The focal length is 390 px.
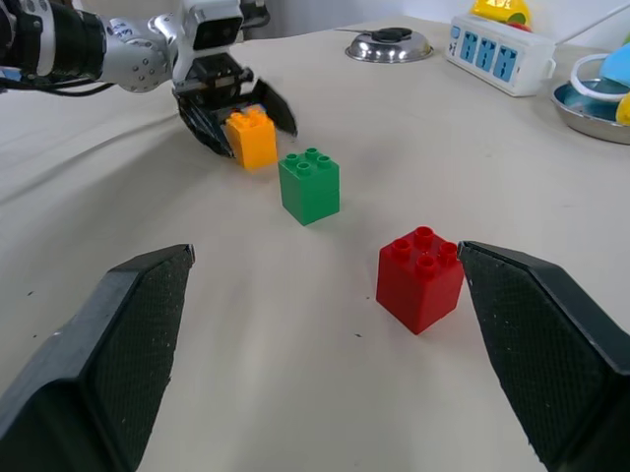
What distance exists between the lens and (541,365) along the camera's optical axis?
0.070m

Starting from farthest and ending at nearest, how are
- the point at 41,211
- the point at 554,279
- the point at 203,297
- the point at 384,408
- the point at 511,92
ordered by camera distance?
the point at 511,92 > the point at 41,211 > the point at 203,297 > the point at 384,408 > the point at 554,279

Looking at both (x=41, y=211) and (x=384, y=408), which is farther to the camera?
(x=41, y=211)

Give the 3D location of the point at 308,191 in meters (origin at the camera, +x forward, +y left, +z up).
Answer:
(0.263, 0.001, 0.028)

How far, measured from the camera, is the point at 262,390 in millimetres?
180

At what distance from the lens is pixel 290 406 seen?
173 mm

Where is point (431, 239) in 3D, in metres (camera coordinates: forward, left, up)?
(0.198, -0.061, -0.003)

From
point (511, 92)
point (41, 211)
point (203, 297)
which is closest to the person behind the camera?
point (203, 297)

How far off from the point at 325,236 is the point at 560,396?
0.679 feet

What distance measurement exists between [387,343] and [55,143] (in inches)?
15.85

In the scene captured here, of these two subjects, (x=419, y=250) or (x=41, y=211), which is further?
(x=41, y=211)

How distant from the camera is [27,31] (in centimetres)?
27.9

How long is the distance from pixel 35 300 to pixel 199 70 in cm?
21.8

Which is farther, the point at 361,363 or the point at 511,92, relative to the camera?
the point at 511,92

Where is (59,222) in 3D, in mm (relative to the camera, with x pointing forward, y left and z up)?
(301, 195, 8)

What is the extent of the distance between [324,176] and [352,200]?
0.046 m

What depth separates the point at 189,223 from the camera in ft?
0.953

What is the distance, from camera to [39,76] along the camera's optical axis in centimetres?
30.6

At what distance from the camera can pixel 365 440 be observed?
158mm

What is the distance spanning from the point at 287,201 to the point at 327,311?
0.101 meters

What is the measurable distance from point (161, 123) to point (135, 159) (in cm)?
8.0

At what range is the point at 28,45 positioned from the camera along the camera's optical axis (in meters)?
0.283

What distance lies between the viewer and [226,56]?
1.145 feet
